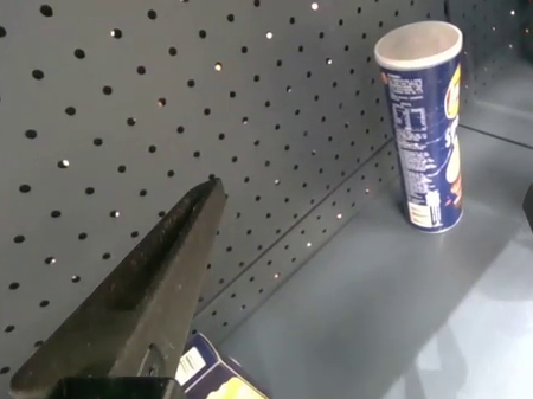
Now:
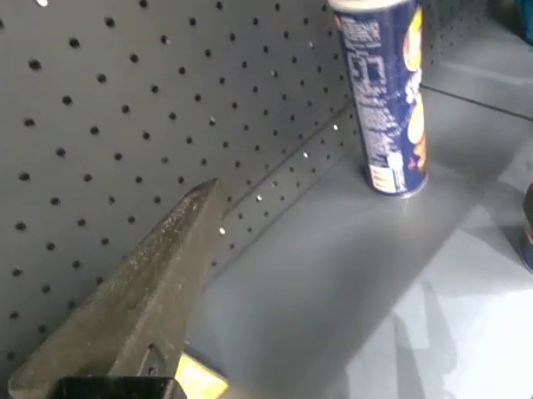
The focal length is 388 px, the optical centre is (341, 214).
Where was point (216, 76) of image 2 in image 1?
[270, 124]
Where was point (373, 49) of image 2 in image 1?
[416, 100]
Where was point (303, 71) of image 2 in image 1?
[348, 115]
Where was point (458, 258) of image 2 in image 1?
[493, 293]
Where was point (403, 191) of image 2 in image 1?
[439, 226]
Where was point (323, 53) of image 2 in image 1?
[367, 99]
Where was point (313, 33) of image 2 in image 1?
[358, 82]
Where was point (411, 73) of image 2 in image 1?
[450, 121]
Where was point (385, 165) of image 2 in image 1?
[423, 202]
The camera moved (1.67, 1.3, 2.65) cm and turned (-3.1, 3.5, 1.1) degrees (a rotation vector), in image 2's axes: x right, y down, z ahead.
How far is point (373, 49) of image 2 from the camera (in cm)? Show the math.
Same point in image 1: (416, 100)
Lens distortion: small
Without the rotation = (416, 100) rotated by (3.1, -3.5, -1.1) degrees = (390, 77)
Shift in y = 77 - 49 = 28 px
Pixels from centre = 77 - 214 = -137 px
Depth = (focal length * move down - pixels from centre * move ahead) / shift = (388 * 1.3 - (-137) * 2.65) / 28 = (504.4 - (-363.05)) / 28 = 867.45 / 28 = 31.0 cm
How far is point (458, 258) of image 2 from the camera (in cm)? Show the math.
Same point in image 1: (493, 293)
Lens distortion: small
Without the rotation = (493, 293) rotated by (3.1, -3.5, -1.1) degrees = (466, 267)
Shift in y = 267 - 258 = 9 px, too small to triangulate
Depth: about 36.0 cm
